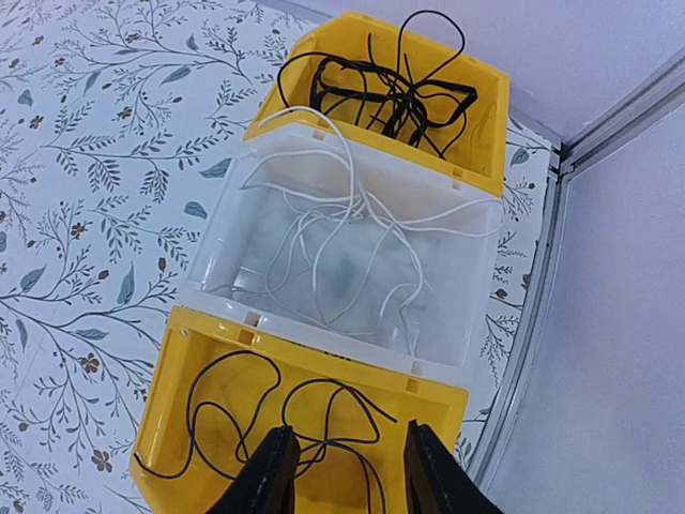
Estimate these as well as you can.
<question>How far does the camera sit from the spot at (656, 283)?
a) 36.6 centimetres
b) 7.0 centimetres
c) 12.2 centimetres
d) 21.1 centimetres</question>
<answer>d</answer>
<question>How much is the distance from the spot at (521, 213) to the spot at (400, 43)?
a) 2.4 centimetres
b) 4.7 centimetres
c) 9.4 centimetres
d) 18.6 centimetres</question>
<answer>d</answer>
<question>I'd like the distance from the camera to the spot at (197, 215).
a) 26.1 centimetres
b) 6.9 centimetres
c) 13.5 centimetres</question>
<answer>a</answer>
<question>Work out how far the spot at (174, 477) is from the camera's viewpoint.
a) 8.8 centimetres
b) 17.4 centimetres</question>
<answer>b</answer>
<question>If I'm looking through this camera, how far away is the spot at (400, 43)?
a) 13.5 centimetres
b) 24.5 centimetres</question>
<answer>b</answer>
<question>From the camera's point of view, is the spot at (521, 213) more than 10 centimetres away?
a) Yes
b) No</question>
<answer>a</answer>
